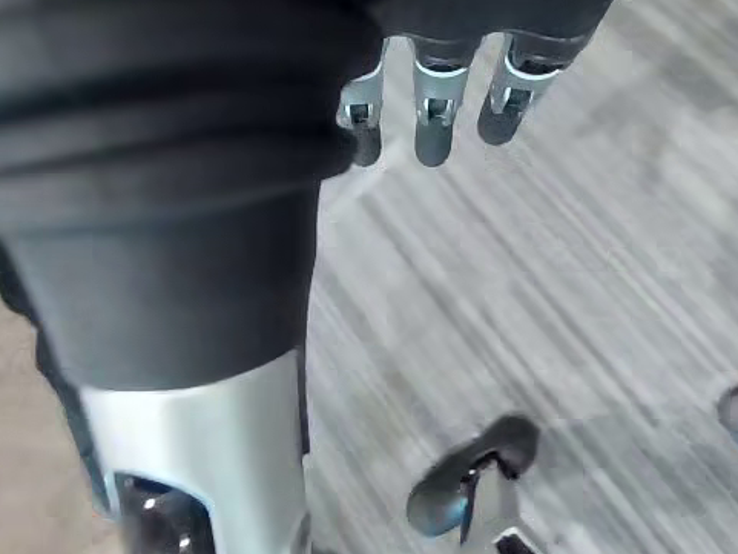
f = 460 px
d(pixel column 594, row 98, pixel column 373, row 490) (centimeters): 56.9
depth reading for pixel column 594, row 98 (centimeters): 54.1
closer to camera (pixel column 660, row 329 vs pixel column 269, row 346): pixel column 269, row 346
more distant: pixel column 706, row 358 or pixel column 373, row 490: pixel column 373, row 490
